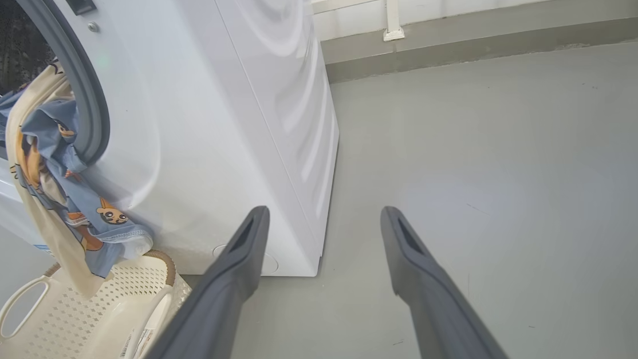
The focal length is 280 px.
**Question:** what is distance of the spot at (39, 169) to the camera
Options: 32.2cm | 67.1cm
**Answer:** 32.2cm

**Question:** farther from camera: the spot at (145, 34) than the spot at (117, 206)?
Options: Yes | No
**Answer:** No

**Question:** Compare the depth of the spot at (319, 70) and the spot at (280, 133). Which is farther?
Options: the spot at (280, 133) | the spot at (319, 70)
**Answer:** the spot at (319, 70)

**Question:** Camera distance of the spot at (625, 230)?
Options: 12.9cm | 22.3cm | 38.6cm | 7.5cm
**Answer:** 38.6cm

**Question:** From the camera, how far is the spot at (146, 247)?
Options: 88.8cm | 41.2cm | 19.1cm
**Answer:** 41.2cm

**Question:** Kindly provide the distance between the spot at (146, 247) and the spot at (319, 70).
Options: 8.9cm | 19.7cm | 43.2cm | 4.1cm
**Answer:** 43.2cm

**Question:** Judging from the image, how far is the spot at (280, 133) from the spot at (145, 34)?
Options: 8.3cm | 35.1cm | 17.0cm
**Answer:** 17.0cm

